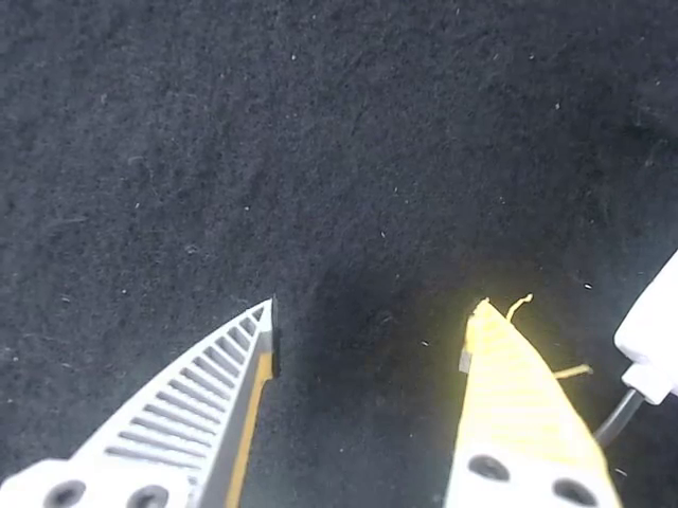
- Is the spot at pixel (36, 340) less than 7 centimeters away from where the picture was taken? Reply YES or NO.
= NO.
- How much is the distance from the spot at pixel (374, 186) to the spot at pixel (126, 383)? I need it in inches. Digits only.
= 3.7
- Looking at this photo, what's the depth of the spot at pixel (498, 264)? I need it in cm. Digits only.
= 14.8
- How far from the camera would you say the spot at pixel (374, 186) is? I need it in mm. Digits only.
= 147
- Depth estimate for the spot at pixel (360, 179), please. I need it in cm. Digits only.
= 14.7
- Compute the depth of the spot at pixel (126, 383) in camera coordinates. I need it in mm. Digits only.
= 144
